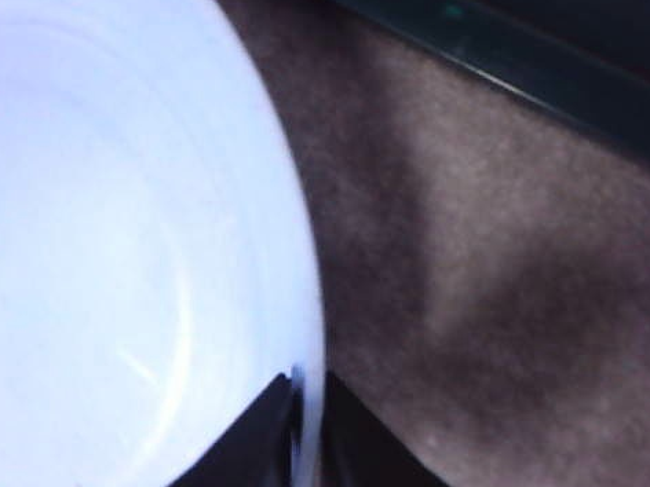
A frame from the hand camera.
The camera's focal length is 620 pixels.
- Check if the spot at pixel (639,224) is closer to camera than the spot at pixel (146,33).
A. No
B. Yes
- B
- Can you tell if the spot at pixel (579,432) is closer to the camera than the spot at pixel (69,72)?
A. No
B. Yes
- B
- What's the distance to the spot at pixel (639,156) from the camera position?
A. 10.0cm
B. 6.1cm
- A
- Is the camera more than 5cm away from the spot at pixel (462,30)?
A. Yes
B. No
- A
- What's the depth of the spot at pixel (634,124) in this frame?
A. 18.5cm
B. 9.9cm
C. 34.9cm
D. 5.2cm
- B
